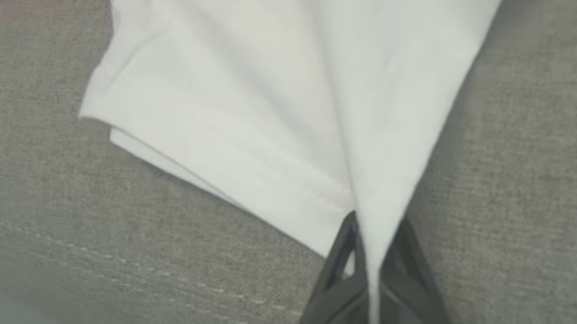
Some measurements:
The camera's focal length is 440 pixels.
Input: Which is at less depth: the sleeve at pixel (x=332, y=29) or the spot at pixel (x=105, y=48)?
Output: the sleeve at pixel (x=332, y=29)
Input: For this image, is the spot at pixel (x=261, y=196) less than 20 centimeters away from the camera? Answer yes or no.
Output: yes
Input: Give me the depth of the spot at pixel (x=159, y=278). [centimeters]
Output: approx. 12.0 centimeters
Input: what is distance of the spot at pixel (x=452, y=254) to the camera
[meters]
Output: approx. 0.078 meters
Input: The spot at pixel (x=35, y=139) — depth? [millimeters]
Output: approx. 168 millimeters
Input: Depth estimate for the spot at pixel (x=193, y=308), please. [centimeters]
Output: approx. 11.3 centimeters
